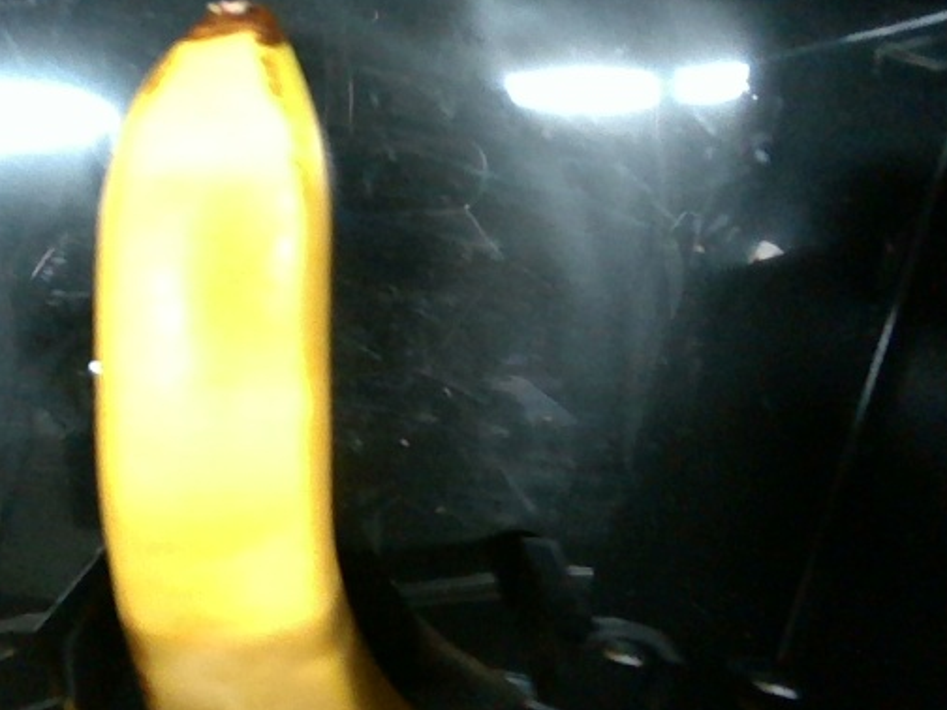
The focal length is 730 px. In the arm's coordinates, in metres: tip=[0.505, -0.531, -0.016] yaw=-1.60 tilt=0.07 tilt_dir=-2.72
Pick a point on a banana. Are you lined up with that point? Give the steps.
Banana: pixel (254, 665)
Spot straight below the gripper: (334, 587)
Gap right in the picture ≈ -0.010 m
Gap up in the picture ≈ 0.017 m, after correcting for the viewing angle (in raw pixels, the point is below the landing spot)
Picture right, in the arm's axes = (cos(yaw), sin(yaw)) = (cos(-1.60), sin(-1.60)) = (-0.029, -1.000)
Picture up, in the arm's axes = (-sin(yaw), cos(yaw)) = (1.000, -0.029)
Move = gap right × picture right + gap up × picture up = -0.010 × (-0.029, -1.000) + 0.017 × (1.000, -0.029) = (0.017, 0.010) m
Target = tip + move = (0.505, -0.531) + (0.017, 0.010) = (0.522, -0.521) m
Length of the move = √(0.017² + 0.010²) = 0.01972 m
Lined up (within 0.02 m)? 0.01972 < 0.02, so yes
